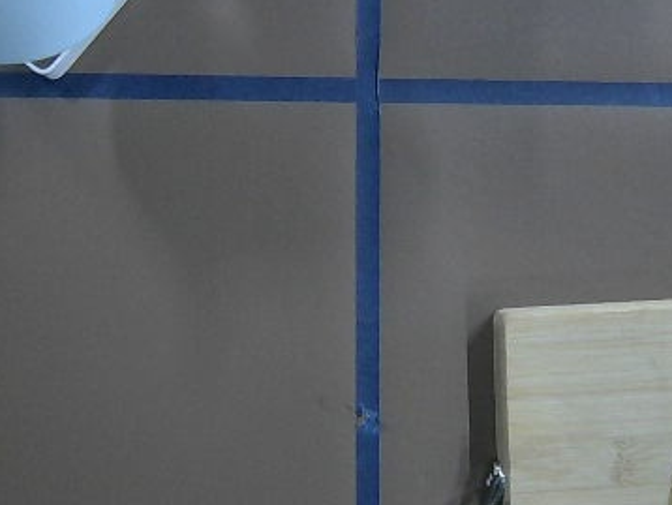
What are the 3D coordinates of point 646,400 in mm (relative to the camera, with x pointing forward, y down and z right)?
(350, 61, 127)

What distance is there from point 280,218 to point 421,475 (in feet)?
0.397

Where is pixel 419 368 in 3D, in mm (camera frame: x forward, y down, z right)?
(358, 48, 35)

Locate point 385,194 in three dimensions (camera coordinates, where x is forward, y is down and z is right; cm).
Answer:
(35.6, -2.4, 2.0)

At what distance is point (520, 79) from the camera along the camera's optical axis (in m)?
0.358

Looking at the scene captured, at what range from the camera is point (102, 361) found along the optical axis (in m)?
0.352

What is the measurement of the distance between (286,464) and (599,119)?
193 mm

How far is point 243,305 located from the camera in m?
0.354

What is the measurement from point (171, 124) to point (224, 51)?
3.6 cm

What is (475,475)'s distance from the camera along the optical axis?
1.183ft

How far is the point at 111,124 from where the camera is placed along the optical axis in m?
0.350

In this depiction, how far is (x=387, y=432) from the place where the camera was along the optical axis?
0.358 m

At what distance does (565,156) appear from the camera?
1.178ft

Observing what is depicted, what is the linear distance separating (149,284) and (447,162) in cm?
13.0

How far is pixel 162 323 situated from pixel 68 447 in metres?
0.061

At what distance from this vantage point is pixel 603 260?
36.1 cm

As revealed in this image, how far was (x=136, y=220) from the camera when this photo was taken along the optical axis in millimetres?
351

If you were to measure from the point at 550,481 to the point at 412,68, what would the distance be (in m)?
0.177
